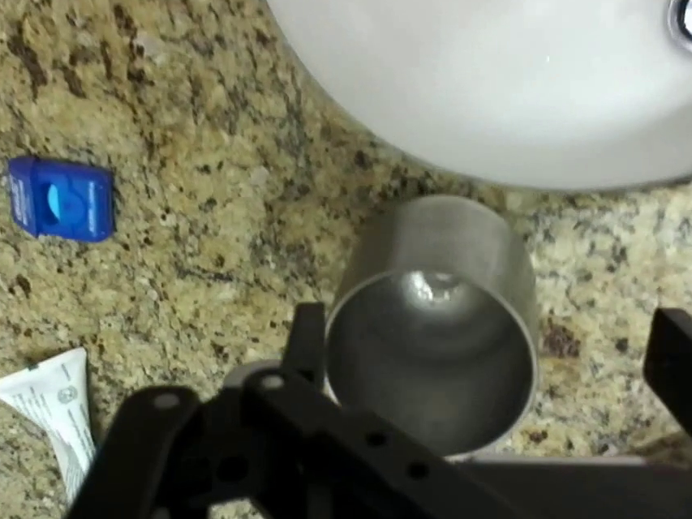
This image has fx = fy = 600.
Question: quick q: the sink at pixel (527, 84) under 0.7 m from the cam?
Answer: Yes.

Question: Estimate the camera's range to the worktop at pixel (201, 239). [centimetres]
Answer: ~33.8 cm.

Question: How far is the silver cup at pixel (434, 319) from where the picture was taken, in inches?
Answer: ~11.9 in.

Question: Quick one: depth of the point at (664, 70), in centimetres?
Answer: ~26.4 cm.

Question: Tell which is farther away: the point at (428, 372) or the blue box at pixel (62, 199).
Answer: The blue box at pixel (62, 199).

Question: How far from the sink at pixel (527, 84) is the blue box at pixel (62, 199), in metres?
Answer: ~0.249 m.

